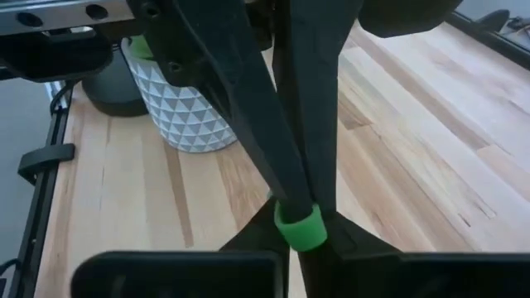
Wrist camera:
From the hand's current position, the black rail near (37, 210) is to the left.
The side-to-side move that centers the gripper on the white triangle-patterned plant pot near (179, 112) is 0.104 m to the left.
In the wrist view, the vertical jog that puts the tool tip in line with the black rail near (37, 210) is 0.109 m down.
